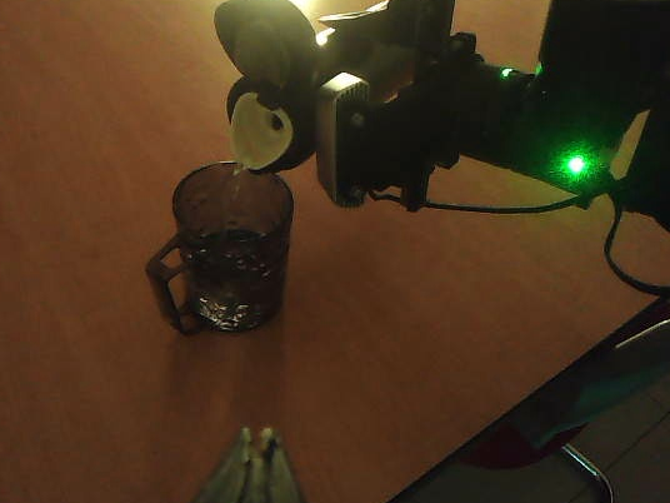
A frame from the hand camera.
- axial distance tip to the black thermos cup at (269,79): 243 millimeters
